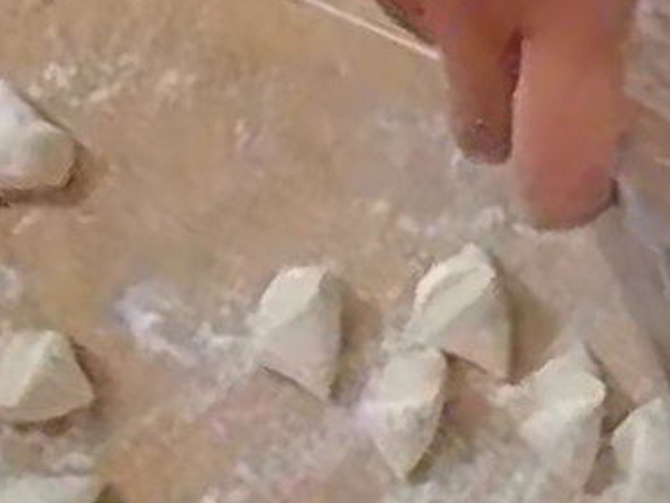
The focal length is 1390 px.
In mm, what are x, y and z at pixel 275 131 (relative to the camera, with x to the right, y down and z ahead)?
(-17, -33, 391)

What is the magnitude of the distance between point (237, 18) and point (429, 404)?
0.126 metres

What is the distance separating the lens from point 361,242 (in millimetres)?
383

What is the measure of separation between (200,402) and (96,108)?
8.8cm

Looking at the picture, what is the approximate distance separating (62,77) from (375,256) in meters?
0.102

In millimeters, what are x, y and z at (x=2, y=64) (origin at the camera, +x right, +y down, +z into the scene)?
(-93, -52, 397)

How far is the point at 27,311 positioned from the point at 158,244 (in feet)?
0.129

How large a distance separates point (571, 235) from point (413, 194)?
0.045 metres

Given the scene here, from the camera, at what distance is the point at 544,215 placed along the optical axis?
384mm

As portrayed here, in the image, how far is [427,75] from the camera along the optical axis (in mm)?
395

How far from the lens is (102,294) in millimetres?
380

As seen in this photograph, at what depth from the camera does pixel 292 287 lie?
14.35 inches

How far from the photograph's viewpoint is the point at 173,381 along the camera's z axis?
37.3 cm

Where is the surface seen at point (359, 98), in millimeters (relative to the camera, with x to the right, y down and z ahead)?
(7, -43, 394)

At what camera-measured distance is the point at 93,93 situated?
394 mm

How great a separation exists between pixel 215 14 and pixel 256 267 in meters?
0.074

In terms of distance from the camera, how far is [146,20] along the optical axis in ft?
1.309

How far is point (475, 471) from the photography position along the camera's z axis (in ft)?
1.206
